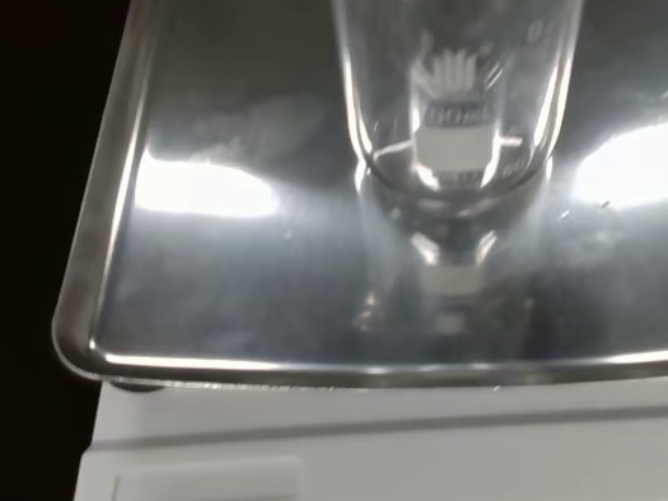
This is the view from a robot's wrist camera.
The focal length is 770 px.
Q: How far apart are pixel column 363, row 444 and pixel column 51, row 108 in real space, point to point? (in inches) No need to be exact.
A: 5 in or so.
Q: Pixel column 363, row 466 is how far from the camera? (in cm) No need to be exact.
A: It's about 17 cm away.
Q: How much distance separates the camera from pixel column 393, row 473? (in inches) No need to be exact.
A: It's 6 in away.
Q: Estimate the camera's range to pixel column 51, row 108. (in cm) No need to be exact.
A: 22 cm, roughly.
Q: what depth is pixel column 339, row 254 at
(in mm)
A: 181 mm.
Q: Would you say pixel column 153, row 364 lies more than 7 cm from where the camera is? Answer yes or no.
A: Yes.
